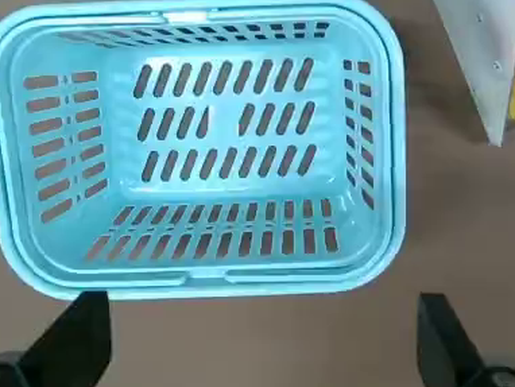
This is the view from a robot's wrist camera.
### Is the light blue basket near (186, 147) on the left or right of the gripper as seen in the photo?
left

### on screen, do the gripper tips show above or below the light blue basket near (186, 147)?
below

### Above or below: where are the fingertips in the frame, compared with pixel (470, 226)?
below

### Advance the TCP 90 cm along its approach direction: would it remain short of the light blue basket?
no

